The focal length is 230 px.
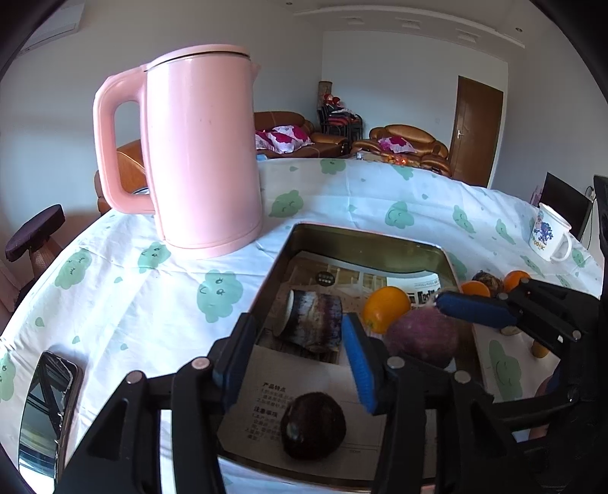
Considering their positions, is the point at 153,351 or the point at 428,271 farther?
the point at 428,271

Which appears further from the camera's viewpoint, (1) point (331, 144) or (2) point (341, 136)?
(2) point (341, 136)

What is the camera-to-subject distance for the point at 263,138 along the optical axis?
220.0 cm

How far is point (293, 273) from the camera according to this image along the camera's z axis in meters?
0.22

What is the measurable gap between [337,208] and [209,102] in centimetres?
23.6

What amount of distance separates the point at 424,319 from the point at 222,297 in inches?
6.47

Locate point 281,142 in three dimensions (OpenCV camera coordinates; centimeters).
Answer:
(-18.6, -131.5, 237.1)

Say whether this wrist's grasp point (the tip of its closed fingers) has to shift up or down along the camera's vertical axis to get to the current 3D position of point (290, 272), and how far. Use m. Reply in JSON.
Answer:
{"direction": "up", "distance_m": 0.023}

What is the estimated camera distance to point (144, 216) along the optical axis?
0.29 metres

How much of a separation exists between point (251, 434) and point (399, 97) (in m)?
4.56

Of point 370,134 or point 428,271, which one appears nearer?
point 428,271

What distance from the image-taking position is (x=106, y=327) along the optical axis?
0.16 meters

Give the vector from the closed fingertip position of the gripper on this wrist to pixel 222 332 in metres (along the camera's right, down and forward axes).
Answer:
(-0.059, 0.023, 0.041)

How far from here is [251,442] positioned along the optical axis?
0.10m

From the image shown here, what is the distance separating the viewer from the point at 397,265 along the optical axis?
221 mm

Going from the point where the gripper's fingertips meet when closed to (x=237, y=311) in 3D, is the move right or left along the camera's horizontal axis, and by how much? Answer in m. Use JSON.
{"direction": "left", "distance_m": 0.051}

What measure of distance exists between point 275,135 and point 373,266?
8.606 feet

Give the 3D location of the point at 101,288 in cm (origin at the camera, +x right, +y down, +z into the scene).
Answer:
(-22.2, 3.3, 19.2)

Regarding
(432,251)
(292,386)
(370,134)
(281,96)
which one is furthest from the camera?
(370,134)

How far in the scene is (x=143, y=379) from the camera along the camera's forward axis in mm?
62

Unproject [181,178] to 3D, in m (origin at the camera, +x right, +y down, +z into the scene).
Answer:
(-0.116, -0.081, 0.200)

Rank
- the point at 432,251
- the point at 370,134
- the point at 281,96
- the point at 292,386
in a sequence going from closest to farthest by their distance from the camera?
the point at 292,386, the point at 432,251, the point at 281,96, the point at 370,134

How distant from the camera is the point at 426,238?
29.6 cm

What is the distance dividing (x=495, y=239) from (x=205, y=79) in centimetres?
49.1

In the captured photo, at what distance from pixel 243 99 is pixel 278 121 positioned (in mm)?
3090

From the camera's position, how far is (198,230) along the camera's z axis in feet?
0.77

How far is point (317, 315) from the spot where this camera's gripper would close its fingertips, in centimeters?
1.8
